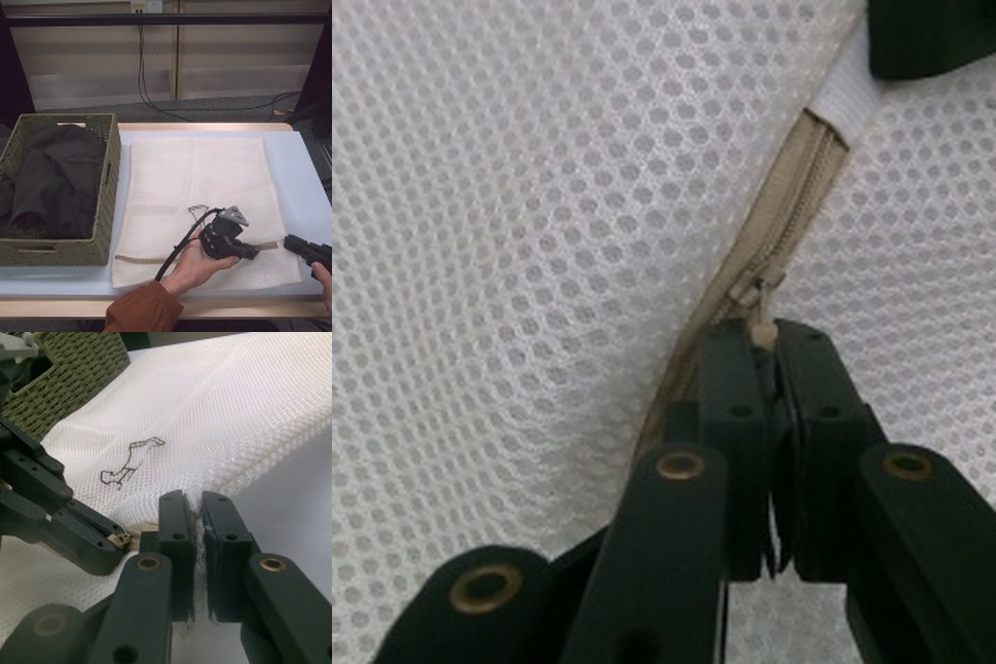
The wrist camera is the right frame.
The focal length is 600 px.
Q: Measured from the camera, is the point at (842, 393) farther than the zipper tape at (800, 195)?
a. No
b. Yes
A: a.
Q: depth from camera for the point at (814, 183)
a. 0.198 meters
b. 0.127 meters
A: b.
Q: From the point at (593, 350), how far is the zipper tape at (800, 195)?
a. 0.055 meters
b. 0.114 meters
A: a.
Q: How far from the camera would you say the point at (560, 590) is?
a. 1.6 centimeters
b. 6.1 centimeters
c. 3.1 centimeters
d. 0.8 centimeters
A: b.
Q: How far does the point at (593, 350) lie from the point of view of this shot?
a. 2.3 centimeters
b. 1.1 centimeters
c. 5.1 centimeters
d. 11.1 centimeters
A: d.
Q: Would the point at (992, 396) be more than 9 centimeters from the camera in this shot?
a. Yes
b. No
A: a.
